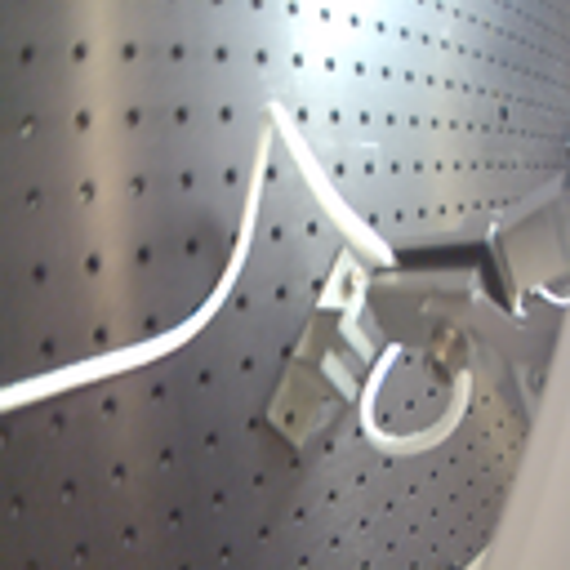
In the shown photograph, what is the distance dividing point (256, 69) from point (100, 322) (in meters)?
0.126

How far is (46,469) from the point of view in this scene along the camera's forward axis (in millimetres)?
179

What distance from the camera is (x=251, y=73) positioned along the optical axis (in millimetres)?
236

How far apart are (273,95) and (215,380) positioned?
0.383 ft

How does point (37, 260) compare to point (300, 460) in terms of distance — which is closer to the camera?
point (37, 260)

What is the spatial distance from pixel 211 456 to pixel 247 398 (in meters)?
0.029

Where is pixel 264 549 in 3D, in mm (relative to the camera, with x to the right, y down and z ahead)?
(-13, 109, 244)

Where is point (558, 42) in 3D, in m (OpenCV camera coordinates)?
(0.328, -0.225, 0.478)

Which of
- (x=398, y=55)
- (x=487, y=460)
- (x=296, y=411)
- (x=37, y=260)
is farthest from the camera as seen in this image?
(x=487, y=460)

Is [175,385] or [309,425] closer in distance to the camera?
[175,385]

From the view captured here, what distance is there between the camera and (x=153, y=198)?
0.207 metres

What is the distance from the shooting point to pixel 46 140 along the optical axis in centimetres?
17.8

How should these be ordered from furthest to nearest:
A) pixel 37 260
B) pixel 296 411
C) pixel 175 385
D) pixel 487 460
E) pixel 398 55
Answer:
pixel 487 460 → pixel 398 55 → pixel 296 411 → pixel 175 385 → pixel 37 260

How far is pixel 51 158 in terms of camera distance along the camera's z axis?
180 mm

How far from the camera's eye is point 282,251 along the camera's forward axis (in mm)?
249

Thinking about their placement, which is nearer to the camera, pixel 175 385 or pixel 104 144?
pixel 104 144

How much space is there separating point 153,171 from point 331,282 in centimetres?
11.0

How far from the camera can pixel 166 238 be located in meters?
0.212

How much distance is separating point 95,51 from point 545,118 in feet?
1.463

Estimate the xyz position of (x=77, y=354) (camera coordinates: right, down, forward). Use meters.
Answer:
(-0.091, 0.021, 0.188)

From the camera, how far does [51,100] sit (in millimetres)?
178

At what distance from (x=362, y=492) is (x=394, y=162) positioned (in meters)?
0.162

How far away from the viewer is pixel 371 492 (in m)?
0.290
